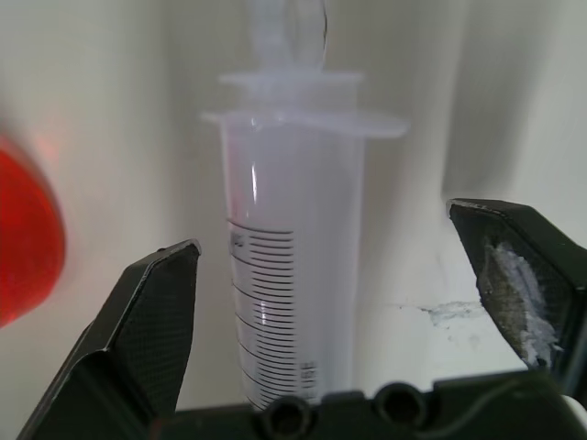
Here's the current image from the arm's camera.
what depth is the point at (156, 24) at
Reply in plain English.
That's 101 mm.
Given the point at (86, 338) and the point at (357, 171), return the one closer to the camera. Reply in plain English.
The nearer one is the point at (86, 338).
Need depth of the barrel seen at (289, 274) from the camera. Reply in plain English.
About 88 mm from the camera.
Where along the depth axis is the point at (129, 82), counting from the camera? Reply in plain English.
The point at (129, 82) sits about 110 mm away.
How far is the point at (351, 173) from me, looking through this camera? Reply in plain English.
I'd estimate 88 mm.
